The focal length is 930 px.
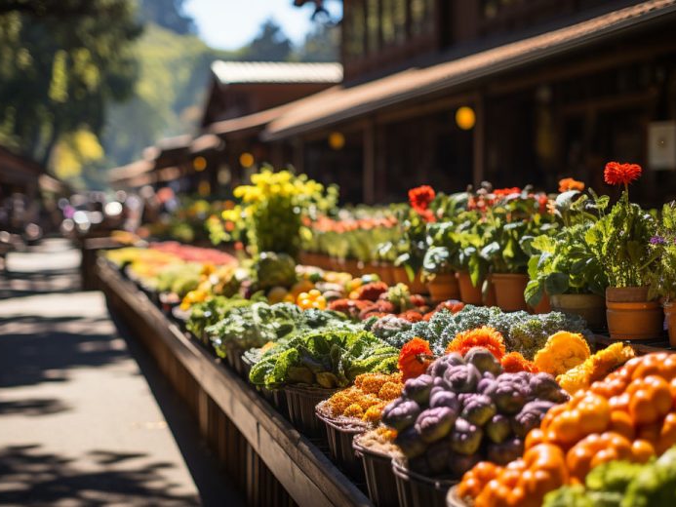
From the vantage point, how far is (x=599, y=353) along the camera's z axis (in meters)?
3.51

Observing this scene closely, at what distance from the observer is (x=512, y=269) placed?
5.17 metres

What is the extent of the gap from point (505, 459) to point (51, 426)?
553 cm

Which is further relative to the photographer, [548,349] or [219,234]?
[219,234]

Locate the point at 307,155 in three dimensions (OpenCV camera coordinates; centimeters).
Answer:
(-85, -275, 2615)

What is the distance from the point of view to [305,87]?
36153mm

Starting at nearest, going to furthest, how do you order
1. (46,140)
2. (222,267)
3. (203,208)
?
1. (222,267)
2. (203,208)
3. (46,140)

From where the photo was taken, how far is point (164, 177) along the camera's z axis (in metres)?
47.6

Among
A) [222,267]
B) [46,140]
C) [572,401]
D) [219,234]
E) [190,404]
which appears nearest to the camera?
[572,401]

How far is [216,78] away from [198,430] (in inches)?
1214

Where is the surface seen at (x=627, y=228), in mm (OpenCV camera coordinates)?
(1229, -106, 3952)

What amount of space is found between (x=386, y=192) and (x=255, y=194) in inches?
482

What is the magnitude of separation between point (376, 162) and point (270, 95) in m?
17.2

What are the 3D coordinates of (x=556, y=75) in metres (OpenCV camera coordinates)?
(2.89, -2.36, 12.34)

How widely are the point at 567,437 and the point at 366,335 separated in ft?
7.15

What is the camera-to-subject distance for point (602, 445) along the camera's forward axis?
252 centimetres

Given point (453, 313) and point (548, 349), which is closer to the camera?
point (548, 349)

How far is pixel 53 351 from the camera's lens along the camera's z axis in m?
11.6

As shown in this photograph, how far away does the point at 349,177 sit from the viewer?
84.0 ft

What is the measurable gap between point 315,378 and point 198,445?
292 cm

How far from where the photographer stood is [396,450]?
3188 millimetres

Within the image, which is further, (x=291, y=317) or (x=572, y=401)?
(x=291, y=317)

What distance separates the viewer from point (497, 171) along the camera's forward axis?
1677 cm
